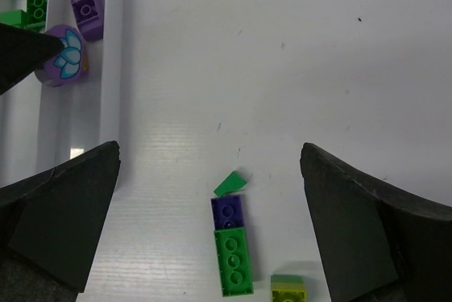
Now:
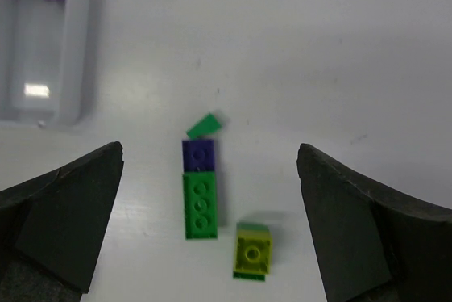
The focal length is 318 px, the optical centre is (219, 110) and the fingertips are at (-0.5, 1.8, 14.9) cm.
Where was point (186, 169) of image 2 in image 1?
[217, 226]
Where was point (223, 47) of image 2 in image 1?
[240, 108]
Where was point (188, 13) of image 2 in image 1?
[206, 81]
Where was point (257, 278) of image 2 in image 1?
out of view
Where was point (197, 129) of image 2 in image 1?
[224, 187]
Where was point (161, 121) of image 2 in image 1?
[190, 182]
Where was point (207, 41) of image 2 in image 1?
[225, 105]
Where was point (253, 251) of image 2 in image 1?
out of view
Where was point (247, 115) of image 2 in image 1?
[269, 168]
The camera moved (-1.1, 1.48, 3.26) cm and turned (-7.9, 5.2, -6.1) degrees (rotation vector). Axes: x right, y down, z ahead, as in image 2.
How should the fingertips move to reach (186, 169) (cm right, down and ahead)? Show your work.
Match in image 1: (217, 226)
Lens distortion: small
Corrected for the turn = (217, 226) rotated by (7.9, -5.2, 6.1) degrees = (179, 177)
Shift in y = 177 - 169 = 8 px, too small to triangulate
Depth by eye ≈ 31.6 cm
Right of the camera = (x - centre x) × depth / focal length = (186 - 219) × 31.6 / 318 = -3.3 cm
Down from the camera = (y - centre y) × depth / focal length = (169 - 110) × 31.6 / 318 = 5.9 cm
Offset = (right, down, depth) - fingertips = (-3.3, 5.9, 31.6) - (-0.5, 1.8, 14.9) = (-2.8, 4.1, 16.7) cm
Would the fingertips close on that exact spot? no
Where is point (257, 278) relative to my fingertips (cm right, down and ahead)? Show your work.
Match in image 1: out of view, so can't triangulate
Depth by eye ≈ 29.6 cm
Right of the camera ≈ 3.5 cm
Down from the camera ≈ 15.8 cm
Offset = (right, down, depth) - fingertips = (3.5, 15.8, 29.6) - (-0.5, 1.8, 14.9) = (4.0, 14.0, 14.7) cm
Would the fingertips close on that exact spot? no
